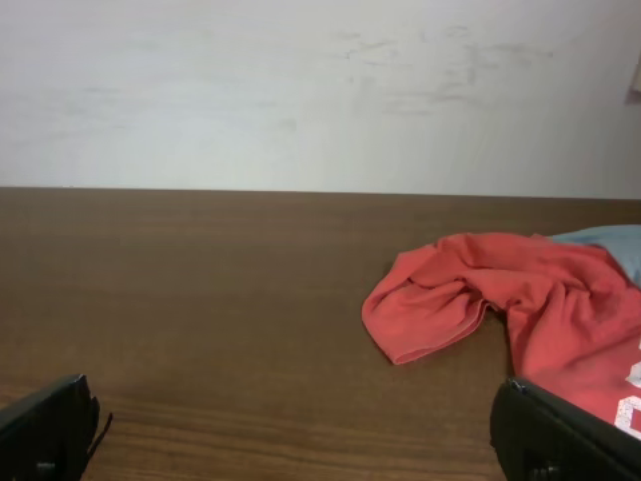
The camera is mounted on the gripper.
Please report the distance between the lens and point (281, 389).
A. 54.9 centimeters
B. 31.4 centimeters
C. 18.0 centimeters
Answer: B
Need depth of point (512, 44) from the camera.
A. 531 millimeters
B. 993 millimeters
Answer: A
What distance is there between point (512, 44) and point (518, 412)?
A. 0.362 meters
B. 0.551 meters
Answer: B
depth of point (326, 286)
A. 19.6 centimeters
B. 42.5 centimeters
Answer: B
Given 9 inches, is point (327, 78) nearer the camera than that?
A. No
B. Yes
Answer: A
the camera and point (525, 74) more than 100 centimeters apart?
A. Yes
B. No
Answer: B
